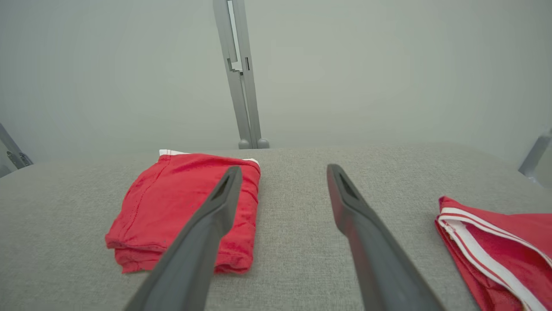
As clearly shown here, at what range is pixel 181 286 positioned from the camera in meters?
0.055

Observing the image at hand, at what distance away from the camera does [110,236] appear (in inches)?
7.94

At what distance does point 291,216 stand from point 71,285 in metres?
0.249

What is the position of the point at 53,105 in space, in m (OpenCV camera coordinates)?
(-0.813, -0.184, 0.737)

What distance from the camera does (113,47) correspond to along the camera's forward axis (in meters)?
0.616

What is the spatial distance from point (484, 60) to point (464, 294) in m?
0.674

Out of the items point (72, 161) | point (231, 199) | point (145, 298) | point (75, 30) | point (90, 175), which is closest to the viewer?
point (145, 298)

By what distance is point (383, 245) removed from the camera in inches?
2.56

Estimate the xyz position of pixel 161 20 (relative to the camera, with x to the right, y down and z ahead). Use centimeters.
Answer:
(-31.5, -37.0, 57.1)

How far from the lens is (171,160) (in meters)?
0.297

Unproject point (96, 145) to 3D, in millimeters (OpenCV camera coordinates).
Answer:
(-706, -40, 816)

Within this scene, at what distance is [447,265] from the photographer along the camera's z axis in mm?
204

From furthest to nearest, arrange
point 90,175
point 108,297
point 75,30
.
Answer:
point 75,30 > point 90,175 > point 108,297

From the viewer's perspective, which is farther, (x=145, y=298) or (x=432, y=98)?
(x=432, y=98)

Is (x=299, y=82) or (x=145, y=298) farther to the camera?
(x=299, y=82)

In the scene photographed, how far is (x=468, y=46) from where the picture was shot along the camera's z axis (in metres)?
0.544

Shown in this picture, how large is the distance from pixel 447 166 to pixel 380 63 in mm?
371

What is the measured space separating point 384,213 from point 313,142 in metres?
0.486

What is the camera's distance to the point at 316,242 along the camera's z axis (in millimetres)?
235

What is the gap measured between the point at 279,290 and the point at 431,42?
2.257 ft

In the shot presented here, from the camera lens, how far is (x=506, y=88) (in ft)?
1.933

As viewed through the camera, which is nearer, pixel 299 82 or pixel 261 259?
pixel 261 259

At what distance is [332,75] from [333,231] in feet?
1.634
